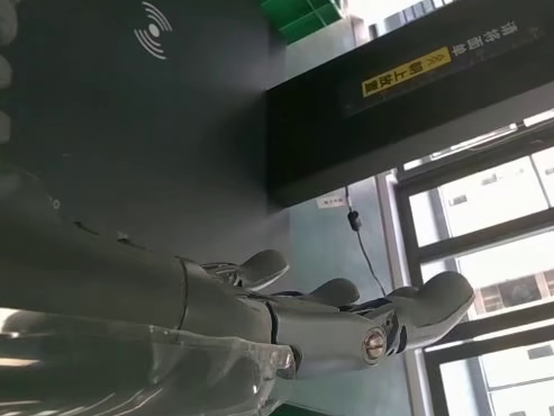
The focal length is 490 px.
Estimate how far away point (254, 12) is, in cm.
62.6
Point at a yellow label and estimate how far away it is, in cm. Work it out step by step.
Location: (435, 60)
Edge pixels: (363, 90), (450, 53)
Size in the image = √((450 − 363)² + (90 − 53)²) = 95 px
True size ≈ 9.1 cm
Depth = focal length × true size ÷ size in the image = 490 × 9.1 ÷ 95 = 46.9 cm
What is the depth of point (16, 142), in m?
0.26
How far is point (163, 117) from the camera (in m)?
0.38
